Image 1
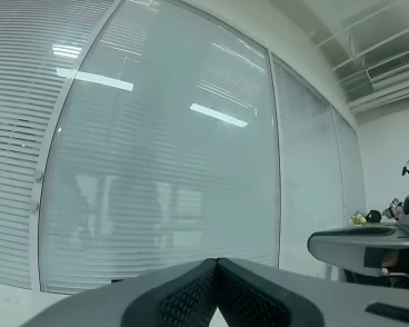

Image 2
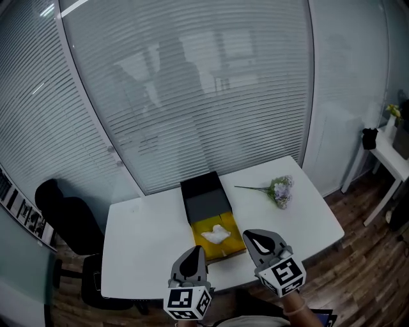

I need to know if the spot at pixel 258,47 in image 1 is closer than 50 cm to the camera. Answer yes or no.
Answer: no
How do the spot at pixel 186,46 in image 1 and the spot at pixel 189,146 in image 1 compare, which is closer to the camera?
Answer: the spot at pixel 189,146 in image 1
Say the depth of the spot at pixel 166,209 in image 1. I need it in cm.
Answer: 59.3 cm
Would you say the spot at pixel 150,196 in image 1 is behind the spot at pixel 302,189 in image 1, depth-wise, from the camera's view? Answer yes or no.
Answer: no
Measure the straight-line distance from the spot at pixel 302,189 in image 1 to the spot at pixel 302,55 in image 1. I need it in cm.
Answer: 159.2 cm
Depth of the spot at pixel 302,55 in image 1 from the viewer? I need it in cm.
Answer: 158.4 cm
